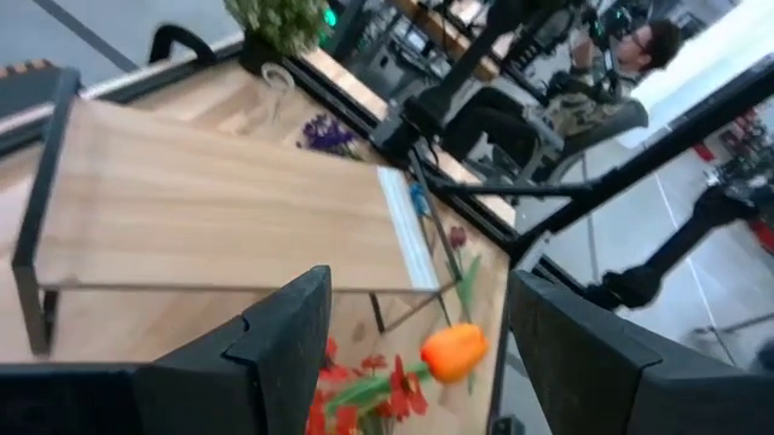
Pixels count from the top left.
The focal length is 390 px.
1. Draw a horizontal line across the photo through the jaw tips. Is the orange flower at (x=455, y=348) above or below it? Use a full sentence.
In the photo, the orange flower at (x=455, y=348) is below the jaw tips.
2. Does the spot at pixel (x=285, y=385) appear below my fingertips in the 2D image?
Yes.
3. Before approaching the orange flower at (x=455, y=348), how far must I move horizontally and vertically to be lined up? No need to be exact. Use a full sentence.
In the wrist camera view, aligning the jaws with the orange flower at (x=455, y=348) takes a move of 32 mm to the right and 107 mm down.
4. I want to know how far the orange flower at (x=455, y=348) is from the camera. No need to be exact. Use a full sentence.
The camera sees the orange flower at (x=455, y=348) at a depth of 250 mm.
